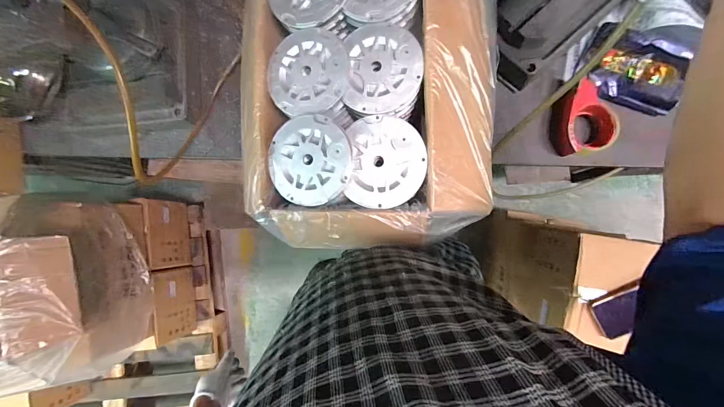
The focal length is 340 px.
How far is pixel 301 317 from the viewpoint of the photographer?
14.07 inches

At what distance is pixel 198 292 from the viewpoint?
1334mm

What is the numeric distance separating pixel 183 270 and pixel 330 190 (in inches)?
40.08

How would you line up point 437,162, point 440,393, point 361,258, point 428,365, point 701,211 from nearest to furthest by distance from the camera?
point 440,393, point 428,365, point 701,211, point 361,258, point 437,162

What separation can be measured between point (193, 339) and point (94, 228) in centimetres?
62.4

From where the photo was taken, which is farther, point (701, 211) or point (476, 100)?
point (476, 100)

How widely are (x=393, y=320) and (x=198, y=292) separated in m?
1.266

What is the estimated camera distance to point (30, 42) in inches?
18.68

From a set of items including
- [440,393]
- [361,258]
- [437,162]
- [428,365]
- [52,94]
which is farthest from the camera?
[52,94]

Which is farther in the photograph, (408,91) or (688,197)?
(408,91)

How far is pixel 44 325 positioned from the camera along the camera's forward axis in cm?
71.1

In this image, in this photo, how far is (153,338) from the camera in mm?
1087

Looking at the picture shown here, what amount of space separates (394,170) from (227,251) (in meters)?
1.183

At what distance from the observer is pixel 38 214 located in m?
0.827

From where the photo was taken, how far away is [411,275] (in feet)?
1.167

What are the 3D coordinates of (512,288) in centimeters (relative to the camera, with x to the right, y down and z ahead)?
(40.5, 22.9, 91.5)

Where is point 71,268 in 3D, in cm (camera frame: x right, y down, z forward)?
(-65.2, 14.6, 76.1)

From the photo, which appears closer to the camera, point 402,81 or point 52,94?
point 402,81

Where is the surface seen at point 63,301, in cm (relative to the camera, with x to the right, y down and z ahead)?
(-64.5, 21.3, 73.4)

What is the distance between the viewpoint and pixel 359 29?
519 mm

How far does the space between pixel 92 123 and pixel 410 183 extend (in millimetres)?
767

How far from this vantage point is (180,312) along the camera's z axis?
48.88 inches

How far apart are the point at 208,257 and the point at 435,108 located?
1.208 meters
